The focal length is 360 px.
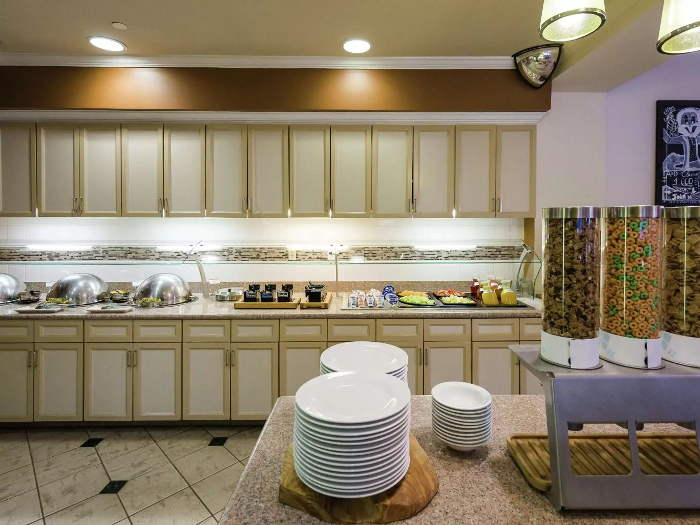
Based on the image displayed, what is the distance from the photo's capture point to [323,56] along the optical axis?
114 inches

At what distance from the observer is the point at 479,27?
97.2 inches

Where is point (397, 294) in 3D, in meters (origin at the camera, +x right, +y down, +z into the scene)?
(0.43, 0.29, 3.23)

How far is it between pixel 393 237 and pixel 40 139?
307cm

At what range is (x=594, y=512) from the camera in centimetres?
74

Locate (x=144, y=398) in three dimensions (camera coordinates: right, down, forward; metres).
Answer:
(-1.51, 1.00, 2.72)

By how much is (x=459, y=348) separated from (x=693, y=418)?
199 centimetres

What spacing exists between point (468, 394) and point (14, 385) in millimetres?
3286

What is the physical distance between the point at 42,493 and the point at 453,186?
3.41 metres

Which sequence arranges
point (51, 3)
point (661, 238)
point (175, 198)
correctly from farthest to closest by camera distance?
1. point (175, 198)
2. point (51, 3)
3. point (661, 238)

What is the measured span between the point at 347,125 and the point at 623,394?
2.75m

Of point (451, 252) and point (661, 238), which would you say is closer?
point (661, 238)

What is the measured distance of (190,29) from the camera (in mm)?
2522

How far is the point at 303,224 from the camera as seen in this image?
3.40 metres

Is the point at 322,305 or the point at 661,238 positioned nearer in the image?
the point at 661,238

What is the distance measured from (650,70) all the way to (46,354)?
5.20 m

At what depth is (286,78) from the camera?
295 cm

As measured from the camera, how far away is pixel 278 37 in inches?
102

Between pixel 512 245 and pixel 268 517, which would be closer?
pixel 268 517

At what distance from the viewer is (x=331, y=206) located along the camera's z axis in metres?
3.08

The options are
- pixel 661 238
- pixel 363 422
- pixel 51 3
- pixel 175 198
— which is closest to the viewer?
pixel 363 422

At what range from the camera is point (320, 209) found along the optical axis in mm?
3079

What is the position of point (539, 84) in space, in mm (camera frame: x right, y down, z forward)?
(1519, -1421, 2874)
